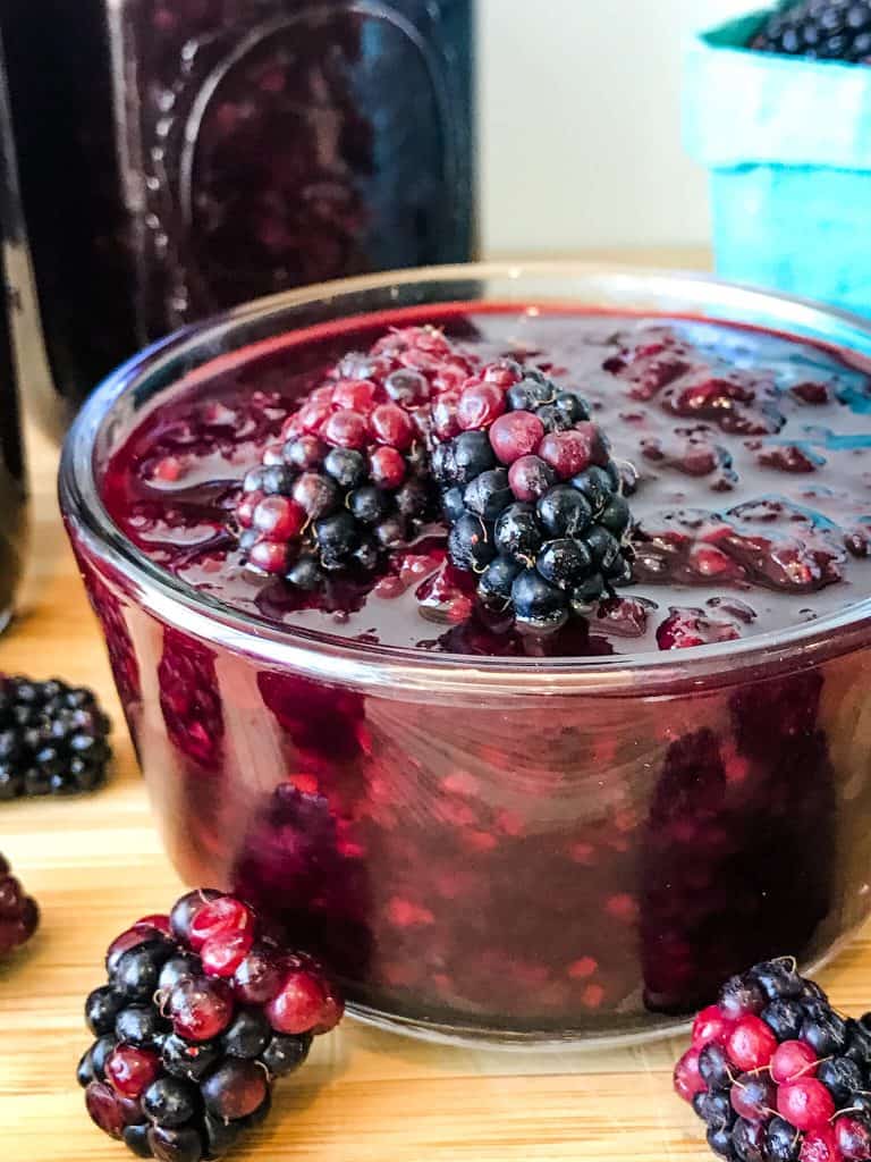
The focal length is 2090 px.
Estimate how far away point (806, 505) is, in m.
0.229
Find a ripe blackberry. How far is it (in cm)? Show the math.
Location: (531, 496)
Edge pixels: (484, 367), (571, 613)
Size in the image = sqrt((571 - 484)^2 + (613 - 367)^2) = 261 px
Real size: about 2.6 cm
Depth = focal length * real size / size in the image = 2090 * 2.6 / 261 = 20.8 cm
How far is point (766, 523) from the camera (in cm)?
22.3
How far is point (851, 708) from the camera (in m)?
0.203
